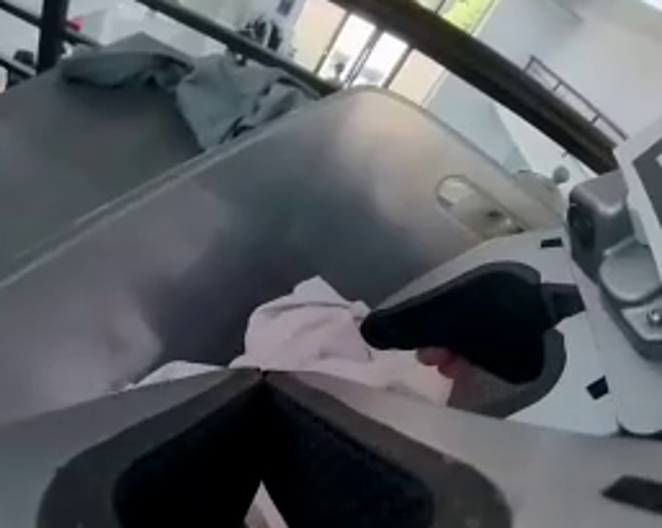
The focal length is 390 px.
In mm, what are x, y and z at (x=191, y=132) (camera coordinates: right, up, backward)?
(-187, 176, -481)

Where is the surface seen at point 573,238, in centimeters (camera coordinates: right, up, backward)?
(10.0, 0.7, -15.4)

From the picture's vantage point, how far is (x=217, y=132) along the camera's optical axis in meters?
0.470

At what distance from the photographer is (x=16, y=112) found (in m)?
0.331

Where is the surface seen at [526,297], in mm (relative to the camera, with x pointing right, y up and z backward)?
(88, -17, -174)

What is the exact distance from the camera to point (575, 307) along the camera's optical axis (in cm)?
15.8

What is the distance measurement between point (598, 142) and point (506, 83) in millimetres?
259

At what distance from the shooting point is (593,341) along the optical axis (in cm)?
13.6

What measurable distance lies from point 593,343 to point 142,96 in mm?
552

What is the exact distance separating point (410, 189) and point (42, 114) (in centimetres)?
41.6

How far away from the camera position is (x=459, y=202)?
29.2 cm

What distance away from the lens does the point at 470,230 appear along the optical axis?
0.298 meters

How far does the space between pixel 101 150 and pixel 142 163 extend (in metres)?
0.051

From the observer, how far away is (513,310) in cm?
18.3

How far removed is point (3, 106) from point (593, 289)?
0.539 metres

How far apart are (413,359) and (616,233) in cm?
12.2

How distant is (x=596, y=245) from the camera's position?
0.140 meters

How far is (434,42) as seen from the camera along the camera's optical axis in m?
0.652
